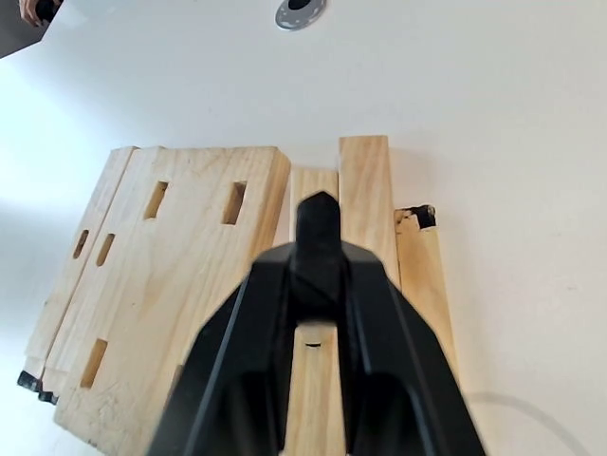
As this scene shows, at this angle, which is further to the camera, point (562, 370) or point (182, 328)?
point (182, 328)

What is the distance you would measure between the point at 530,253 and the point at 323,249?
0.506ft

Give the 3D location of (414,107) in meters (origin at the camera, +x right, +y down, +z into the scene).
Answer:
(0.081, -0.102, 0.222)

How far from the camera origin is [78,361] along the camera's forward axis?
21.2 cm

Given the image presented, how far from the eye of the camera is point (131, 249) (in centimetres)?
23.0

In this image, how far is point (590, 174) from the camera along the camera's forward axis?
0.169 metres

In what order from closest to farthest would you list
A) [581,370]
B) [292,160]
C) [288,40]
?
[581,370], [292,160], [288,40]

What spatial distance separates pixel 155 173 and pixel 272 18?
0.710ft

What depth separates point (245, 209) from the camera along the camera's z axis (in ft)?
0.691

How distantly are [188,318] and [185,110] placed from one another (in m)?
0.243

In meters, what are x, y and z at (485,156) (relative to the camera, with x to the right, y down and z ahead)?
(0.117, -0.057, 0.193)

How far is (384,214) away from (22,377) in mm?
325

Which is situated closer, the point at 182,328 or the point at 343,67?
the point at 182,328

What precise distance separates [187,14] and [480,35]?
366 millimetres

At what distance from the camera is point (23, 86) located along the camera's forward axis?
51.6 cm

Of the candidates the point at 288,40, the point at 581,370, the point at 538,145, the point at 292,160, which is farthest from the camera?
the point at 288,40

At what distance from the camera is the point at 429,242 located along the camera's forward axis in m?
0.172

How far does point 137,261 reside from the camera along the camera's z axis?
22.3 centimetres

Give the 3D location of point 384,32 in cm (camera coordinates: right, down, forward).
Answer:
(6.6, -18.4, 25.5)

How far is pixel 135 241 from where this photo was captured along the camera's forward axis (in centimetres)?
23.2

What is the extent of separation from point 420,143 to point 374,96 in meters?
0.062

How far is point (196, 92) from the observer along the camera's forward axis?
0.324 m
